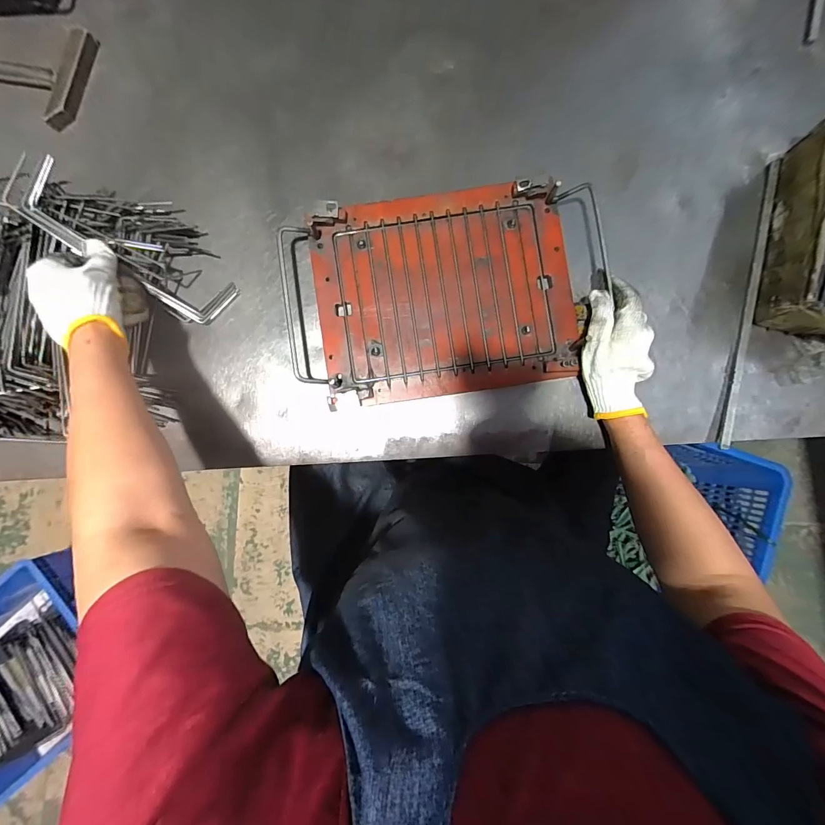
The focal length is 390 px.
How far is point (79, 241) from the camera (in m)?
0.425
